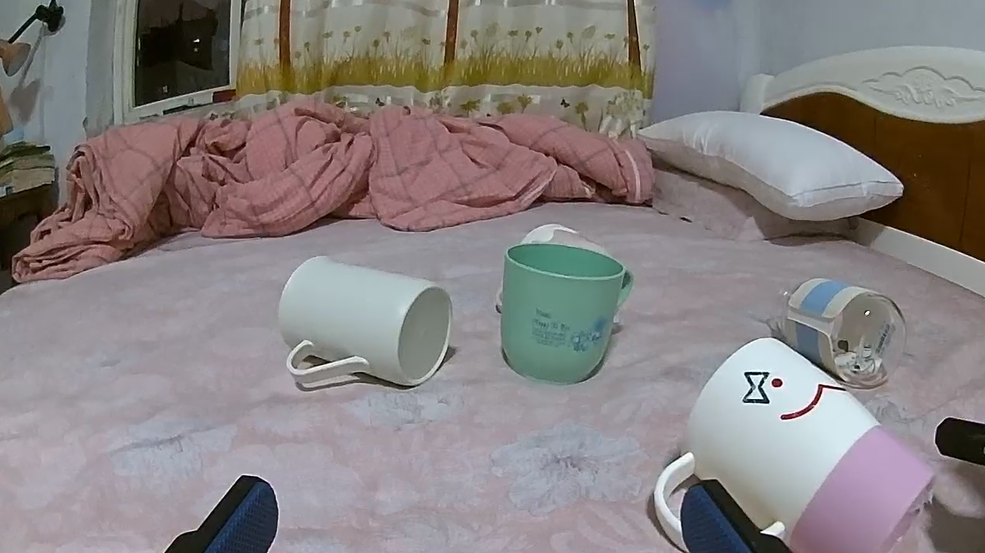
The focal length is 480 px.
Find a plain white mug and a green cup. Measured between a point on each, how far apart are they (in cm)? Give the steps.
Plain white mug: pixel (366, 332), depth ≈ 31.5 cm
Green cup: pixel (561, 316), depth ≈ 32.6 cm
Offset in the image plane ≈ 13.2 cm
Depth offset = 32.6 - 31.5 = 1.1 cm
Straight-line distance = √(offset in the image plane² + depth offset²) = √(13.2² + 1.1²) = 13.2 cm
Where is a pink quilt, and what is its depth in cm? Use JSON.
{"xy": [339, 173], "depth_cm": 94.3}
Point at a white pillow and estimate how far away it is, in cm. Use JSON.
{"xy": [775, 169], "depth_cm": 75.3}
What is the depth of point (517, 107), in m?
1.224
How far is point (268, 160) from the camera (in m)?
0.914
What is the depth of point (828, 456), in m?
0.140
